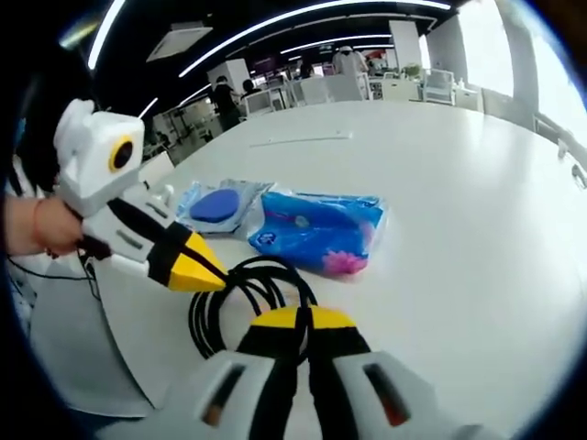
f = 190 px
Q1. Tell me the distance between the camera and the point at (138,269). No need to be exact.
A1. ~10 cm

Q2. how much behind the point at (433,230) is the point at (275,119)
No need to be exact.
A2. ~61 cm

Q3. Let me know the depth of the point at (466,244). No need to be exact.
A3. ~15 cm

